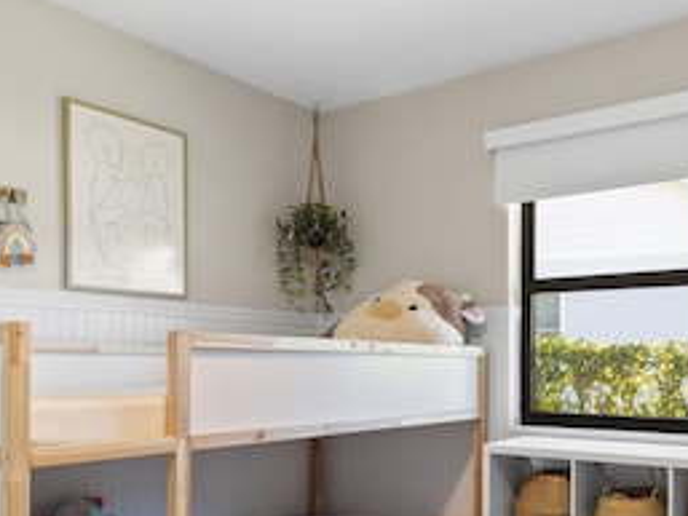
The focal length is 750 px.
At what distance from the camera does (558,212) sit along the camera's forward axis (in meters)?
3.15

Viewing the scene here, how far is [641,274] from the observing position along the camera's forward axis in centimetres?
284

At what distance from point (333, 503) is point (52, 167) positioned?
1.91 meters

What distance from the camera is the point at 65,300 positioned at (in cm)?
284

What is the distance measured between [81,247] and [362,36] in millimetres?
1314

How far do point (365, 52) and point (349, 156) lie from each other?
0.68m

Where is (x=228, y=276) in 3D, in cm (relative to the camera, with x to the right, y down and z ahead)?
(-48, 10, 343)

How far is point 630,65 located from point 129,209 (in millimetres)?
1994

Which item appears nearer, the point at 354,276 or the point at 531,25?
the point at 531,25

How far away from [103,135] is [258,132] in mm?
803

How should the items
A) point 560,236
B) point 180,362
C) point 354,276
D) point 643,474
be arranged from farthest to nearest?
point 354,276 > point 560,236 > point 643,474 > point 180,362

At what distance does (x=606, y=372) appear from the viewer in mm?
2897

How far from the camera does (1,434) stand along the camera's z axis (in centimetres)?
163

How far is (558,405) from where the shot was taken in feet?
9.92

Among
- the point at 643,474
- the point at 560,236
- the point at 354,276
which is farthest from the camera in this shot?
the point at 354,276

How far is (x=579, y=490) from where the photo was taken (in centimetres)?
245

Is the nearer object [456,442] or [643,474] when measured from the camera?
[643,474]

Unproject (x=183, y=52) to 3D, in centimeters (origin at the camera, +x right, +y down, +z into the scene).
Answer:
(-61, -80, 333)

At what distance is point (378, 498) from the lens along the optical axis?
3430 millimetres

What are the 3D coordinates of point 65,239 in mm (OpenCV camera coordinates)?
(-951, -40, 2877)

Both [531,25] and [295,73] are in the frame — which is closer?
[531,25]

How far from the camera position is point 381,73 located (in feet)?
11.2

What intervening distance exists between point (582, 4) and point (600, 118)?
0.42m
